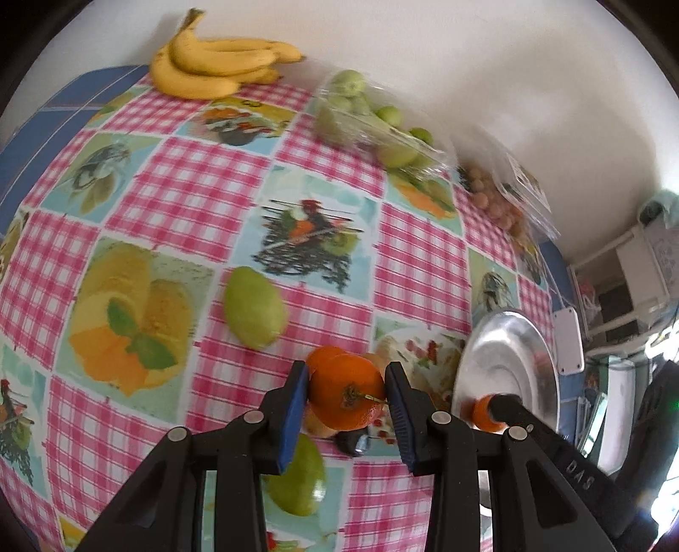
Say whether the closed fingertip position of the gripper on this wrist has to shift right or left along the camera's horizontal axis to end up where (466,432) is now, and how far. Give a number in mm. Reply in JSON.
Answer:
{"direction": "right", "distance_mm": 37}

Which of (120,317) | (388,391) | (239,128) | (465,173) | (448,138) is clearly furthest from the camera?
(465,173)

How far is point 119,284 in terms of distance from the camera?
14.2 centimetres

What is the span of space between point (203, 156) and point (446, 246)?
0.935 ft

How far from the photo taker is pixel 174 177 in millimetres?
184

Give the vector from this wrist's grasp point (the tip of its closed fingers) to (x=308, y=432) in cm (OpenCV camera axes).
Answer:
(-2.5, 6.0, 3.5)

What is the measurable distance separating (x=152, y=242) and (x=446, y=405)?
11.49 inches

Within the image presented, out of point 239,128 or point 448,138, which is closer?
point 239,128

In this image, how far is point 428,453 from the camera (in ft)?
0.209

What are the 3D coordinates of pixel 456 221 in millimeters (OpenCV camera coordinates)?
(149, -102, 312)

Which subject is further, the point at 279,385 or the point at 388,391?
the point at 279,385

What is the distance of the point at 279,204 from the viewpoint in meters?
0.218

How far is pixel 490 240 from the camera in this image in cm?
33.5

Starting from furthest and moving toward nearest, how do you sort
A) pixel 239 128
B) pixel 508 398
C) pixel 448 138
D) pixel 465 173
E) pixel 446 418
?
pixel 465 173 > pixel 448 138 > pixel 239 128 > pixel 508 398 > pixel 446 418

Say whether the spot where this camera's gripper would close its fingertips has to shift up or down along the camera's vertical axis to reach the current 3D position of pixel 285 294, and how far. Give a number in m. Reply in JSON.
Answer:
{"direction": "up", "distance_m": 0.038}

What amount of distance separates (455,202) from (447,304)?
0.179m

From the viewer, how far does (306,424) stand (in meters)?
0.155

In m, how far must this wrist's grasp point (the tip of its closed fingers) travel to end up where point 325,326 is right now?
0.071

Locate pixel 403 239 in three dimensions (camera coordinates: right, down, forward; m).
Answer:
(0.062, -0.062, 0.263)

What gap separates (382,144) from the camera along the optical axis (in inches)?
10.12

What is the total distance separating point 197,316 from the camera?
0.532 feet

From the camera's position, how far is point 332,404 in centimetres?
10.6

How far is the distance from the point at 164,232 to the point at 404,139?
0.258 metres

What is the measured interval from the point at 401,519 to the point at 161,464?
0.209 meters

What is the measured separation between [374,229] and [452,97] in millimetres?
291

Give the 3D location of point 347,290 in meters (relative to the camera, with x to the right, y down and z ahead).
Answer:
(0.003, -0.007, 0.217)

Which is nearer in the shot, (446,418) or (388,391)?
(446,418)
